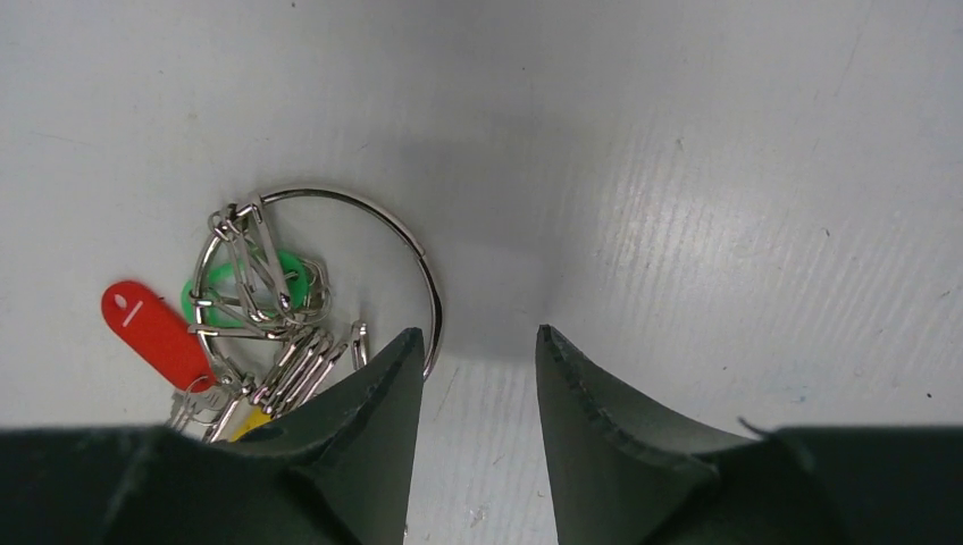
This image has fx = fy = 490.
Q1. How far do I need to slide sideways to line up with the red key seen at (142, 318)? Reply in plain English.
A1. My estimate is 0.118 m to the left.

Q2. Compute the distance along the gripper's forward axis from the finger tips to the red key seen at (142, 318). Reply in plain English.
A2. That'd be 0.016 m.

